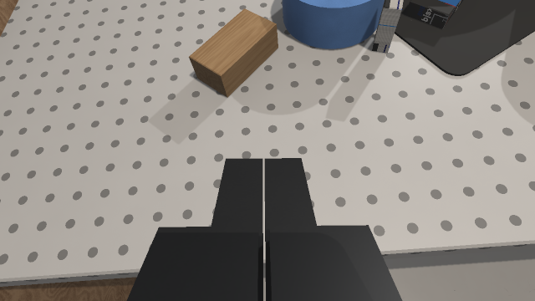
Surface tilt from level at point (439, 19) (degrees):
90
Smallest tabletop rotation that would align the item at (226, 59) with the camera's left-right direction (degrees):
51
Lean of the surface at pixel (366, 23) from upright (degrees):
0
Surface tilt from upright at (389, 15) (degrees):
0
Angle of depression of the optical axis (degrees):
61
